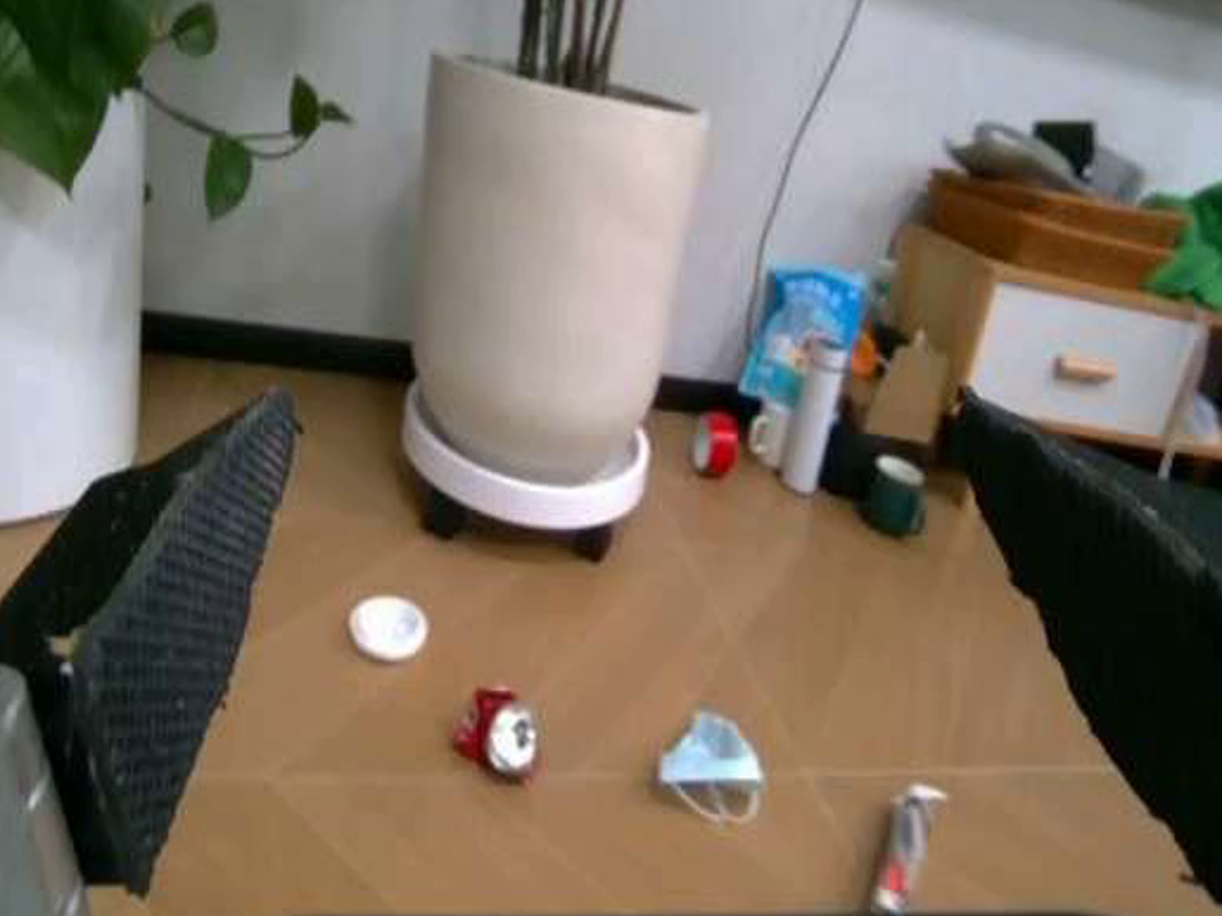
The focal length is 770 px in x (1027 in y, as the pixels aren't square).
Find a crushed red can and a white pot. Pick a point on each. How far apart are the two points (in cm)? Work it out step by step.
Crushed red can: pixel (492, 734), depth ≈ 78.1 cm
White pot: pixel (556, 188), depth ≈ 94.8 cm
Offset across the image ≈ 45.9 cm
Depth offset = 94.8 - 78.1 = 16.7 cm
Total distance = √(offset across the image² + depth offset²) = √(45.9² + 16.7²) = 48.8 cm
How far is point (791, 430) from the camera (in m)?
1.47
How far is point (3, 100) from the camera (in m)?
0.76
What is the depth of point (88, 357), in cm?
97.7
